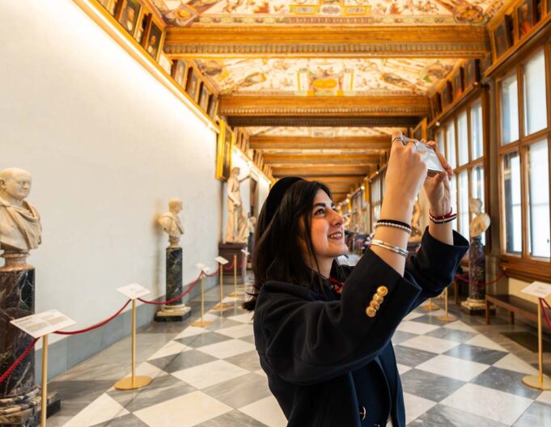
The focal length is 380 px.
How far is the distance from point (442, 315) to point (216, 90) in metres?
8.17

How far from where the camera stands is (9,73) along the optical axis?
370cm

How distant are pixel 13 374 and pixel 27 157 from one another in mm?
2092

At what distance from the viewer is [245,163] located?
16.2 meters

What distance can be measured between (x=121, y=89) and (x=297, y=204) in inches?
224

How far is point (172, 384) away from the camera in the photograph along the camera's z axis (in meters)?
4.11

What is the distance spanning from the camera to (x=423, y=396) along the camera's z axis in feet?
12.4

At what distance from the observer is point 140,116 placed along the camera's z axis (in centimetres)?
648

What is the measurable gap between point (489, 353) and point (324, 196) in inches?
202

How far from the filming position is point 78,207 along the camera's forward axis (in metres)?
4.74

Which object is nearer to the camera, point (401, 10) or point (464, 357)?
point (464, 357)

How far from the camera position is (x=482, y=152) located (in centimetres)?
841

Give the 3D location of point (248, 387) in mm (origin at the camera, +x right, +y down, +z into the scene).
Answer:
(-284, 1851, 4054)

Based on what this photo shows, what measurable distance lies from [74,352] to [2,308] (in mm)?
1698

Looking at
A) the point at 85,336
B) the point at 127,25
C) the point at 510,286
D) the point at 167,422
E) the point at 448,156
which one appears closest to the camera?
the point at 167,422

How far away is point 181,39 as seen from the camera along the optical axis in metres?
7.36

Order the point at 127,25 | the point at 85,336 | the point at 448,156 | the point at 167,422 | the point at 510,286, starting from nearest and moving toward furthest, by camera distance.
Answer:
the point at 167,422
the point at 85,336
the point at 127,25
the point at 510,286
the point at 448,156

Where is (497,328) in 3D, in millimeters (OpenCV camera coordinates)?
(3692, 1921, 6405)

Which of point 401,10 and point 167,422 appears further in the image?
point 401,10

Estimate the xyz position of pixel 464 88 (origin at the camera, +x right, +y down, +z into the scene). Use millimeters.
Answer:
(4416, -2917, 8982)

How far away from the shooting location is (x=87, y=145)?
16.3ft

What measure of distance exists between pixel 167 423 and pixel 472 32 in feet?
27.0

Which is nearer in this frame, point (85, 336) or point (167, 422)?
point (167, 422)
